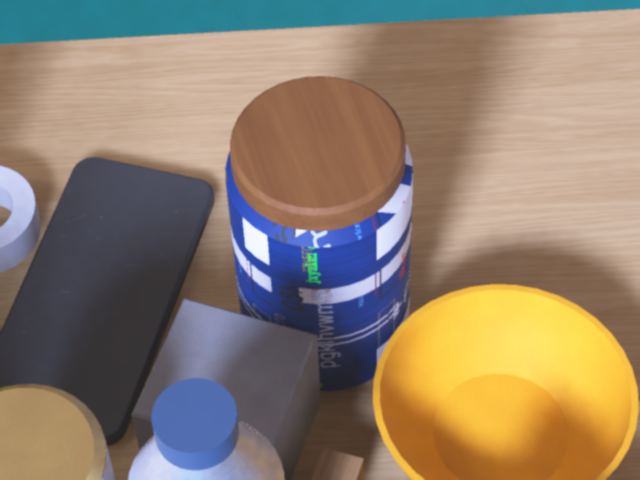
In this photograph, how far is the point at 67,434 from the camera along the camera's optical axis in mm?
686

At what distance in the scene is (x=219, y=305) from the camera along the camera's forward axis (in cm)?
86.3

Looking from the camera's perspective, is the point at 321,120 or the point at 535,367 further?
the point at 535,367

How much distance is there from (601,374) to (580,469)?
0.045m

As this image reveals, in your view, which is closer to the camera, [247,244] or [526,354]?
[247,244]

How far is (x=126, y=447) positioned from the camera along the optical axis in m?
0.820

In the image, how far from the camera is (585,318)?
80.9cm

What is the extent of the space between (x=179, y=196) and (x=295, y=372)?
0.156 metres

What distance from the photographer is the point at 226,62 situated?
95.0cm

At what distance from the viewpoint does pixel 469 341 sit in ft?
2.724

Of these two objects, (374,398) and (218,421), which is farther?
(374,398)

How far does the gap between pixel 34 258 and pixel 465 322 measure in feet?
0.694

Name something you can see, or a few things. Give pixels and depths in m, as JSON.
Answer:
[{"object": "bowl", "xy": [505, 389], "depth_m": 0.828}]

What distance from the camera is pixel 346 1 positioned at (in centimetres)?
215.8

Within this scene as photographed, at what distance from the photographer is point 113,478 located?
2.312 feet

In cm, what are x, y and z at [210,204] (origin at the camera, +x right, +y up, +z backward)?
(-5.4, 1.8, -88.9)

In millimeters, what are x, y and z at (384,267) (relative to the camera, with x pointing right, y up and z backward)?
(27, -12, -763)

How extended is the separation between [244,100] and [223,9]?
4.069ft
